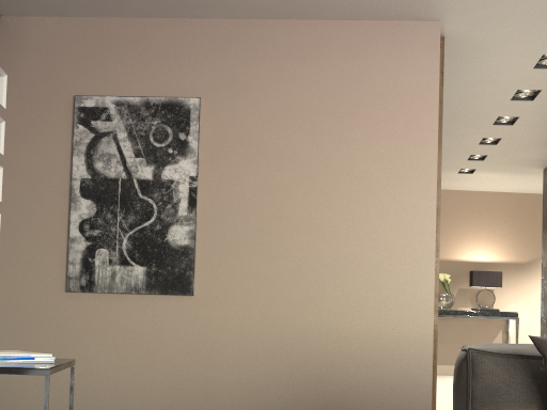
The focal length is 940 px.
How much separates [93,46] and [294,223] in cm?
161

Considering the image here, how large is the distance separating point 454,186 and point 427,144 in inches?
278

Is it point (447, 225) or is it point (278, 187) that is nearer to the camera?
point (278, 187)

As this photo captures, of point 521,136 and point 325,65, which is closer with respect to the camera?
point 325,65

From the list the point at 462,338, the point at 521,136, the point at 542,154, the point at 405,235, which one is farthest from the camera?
the point at 462,338

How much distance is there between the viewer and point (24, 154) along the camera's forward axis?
5690mm

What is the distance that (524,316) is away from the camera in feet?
41.3

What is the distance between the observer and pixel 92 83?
5.70m

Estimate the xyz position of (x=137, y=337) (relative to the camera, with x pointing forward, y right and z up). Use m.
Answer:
(5.49, -0.80, -0.78)

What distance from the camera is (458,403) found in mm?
3081

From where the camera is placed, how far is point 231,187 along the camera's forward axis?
18.2 feet

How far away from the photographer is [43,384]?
5516mm

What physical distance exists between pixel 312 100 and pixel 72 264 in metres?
1.71

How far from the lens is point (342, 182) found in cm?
548

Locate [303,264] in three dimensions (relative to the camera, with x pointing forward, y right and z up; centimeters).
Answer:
(545, 18, -35)

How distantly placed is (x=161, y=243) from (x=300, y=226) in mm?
818

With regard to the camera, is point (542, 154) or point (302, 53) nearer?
point (302, 53)

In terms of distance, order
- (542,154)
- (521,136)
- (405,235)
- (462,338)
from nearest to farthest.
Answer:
1. (405,235)
2. (521,136)
3. (542,154)
4. (462,338)

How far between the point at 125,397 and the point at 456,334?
7802 millimetres

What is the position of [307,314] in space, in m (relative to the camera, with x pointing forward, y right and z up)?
(5.41, 0.20, -0.64)

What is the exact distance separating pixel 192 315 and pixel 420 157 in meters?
1.61

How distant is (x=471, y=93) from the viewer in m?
7.25

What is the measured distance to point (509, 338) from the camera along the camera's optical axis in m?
12.5
